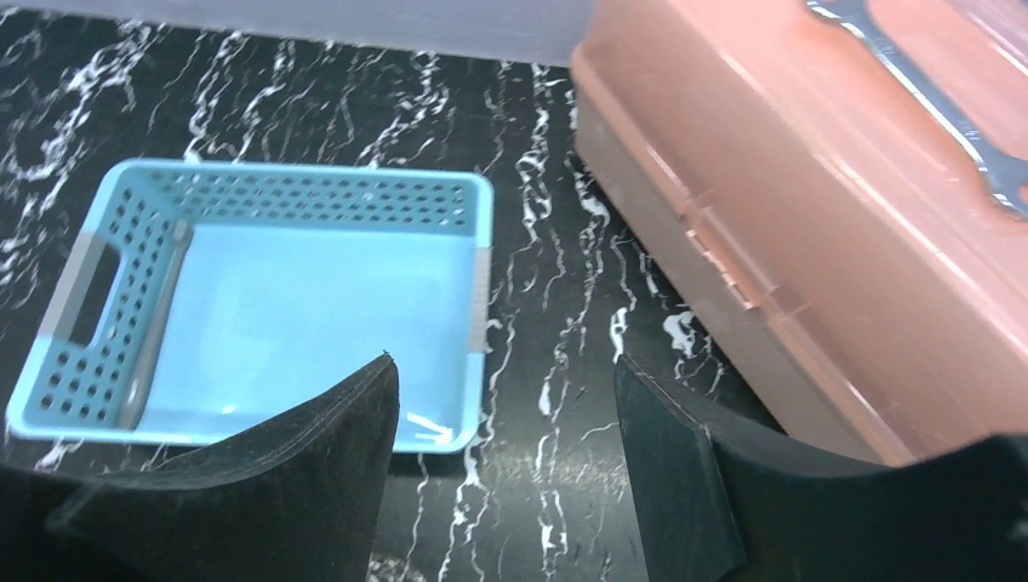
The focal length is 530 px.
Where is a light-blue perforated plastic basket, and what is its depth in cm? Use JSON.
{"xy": [293, 269], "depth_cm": 45.9}
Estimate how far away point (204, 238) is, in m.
0.469
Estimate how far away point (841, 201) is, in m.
0.267
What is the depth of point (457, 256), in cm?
46.8
